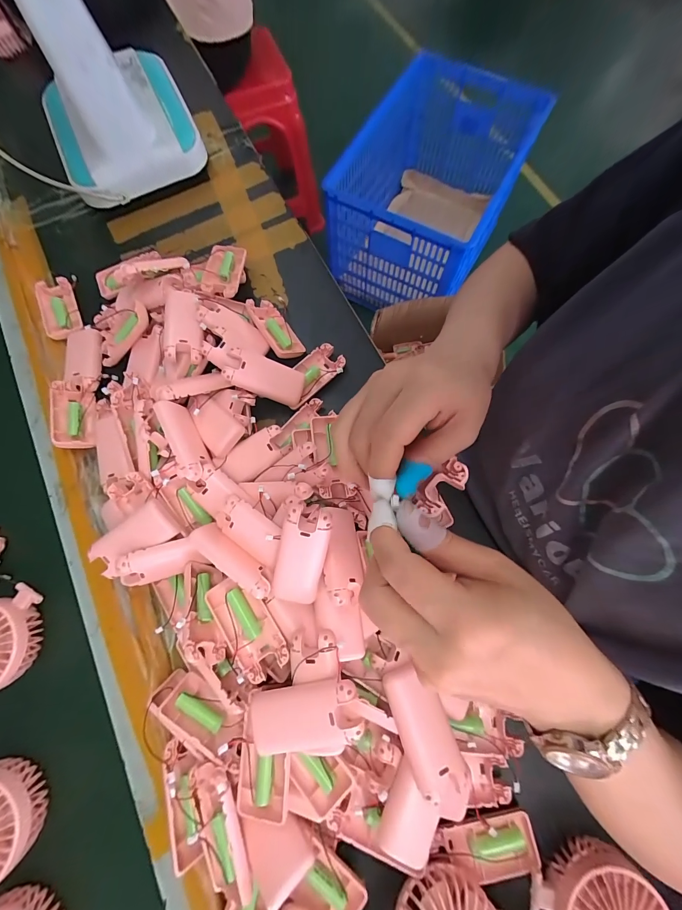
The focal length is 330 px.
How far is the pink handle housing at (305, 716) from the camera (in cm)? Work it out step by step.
Edge pixels: (252, 739), (362, 719)
Physical size ≈ 9.4 cm
Size in the image = √((362 - 252)² + (739 - 719)²) = 112 px
Depth = focal length × physical size / size in the image = 330 × 9.4 / 112 = 27.7 cm
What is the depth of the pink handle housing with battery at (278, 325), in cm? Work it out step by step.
Edge pixels: (251, 299), (293, 357)
Physical size ≈ 9.6 cm
Size in the image = √((293 - 251)² + (357 - 299)²) = 72 px
Depth = focal length × physical size / size in the image = 330 × 9.6 / 72 = 44.0 cm
